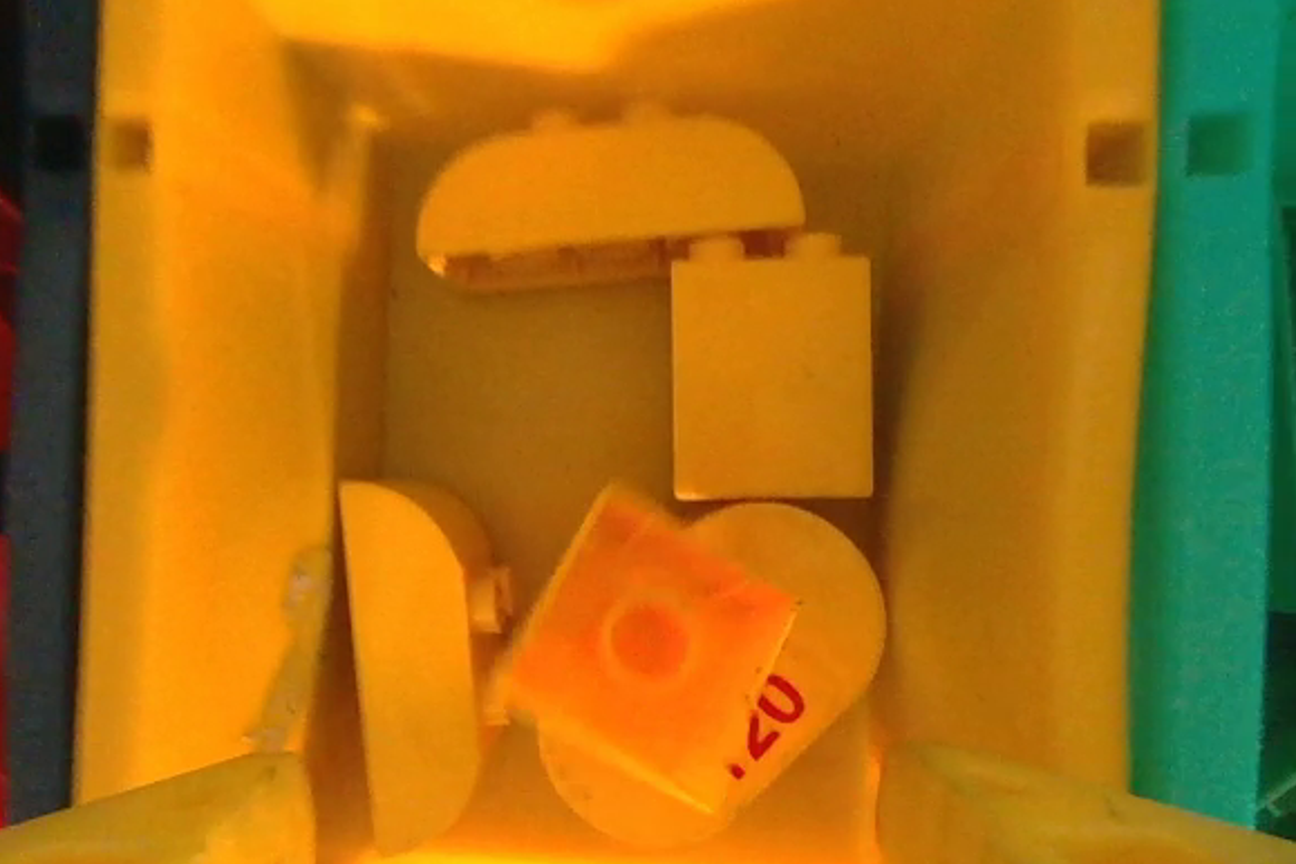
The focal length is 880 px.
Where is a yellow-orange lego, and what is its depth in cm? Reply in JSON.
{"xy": [652, 639], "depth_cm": 13.5}
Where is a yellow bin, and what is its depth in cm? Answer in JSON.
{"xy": [950, 79], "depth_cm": 11.7}
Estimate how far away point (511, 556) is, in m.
0.176
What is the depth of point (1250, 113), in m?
0.091
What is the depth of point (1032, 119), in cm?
9.9
